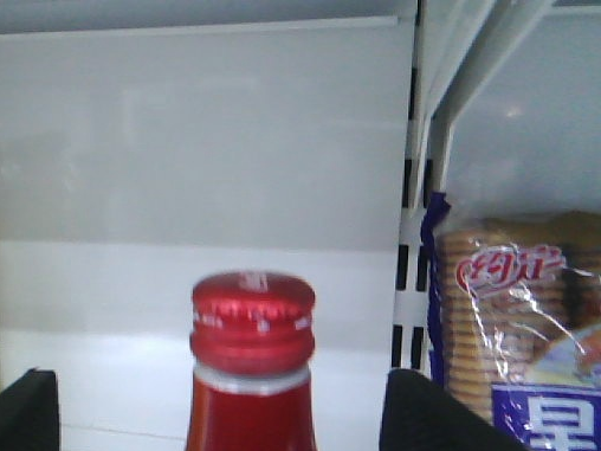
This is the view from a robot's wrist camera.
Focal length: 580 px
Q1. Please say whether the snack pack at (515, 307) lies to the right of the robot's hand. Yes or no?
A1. Yes.

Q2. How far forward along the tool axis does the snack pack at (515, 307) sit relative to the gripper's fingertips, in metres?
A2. 0.137

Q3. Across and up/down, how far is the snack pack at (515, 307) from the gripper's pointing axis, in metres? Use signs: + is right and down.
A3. 0.133, 0.041

